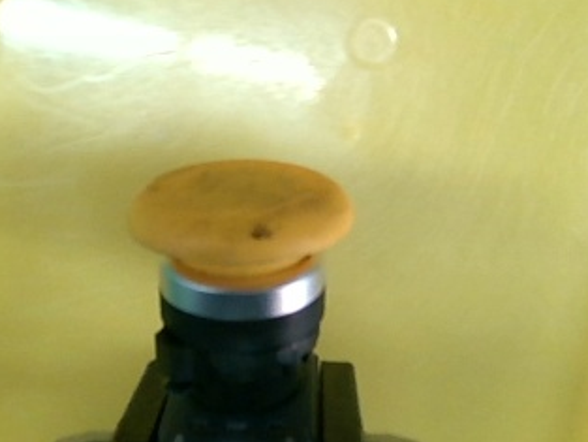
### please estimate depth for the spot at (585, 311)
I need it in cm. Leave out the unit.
24.7

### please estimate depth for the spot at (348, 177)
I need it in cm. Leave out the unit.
22.6

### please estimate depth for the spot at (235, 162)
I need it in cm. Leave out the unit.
14.7

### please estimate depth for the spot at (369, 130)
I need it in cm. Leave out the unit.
22.4

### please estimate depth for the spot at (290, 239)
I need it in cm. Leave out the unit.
12.4

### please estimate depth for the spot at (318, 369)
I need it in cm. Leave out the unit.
14.2

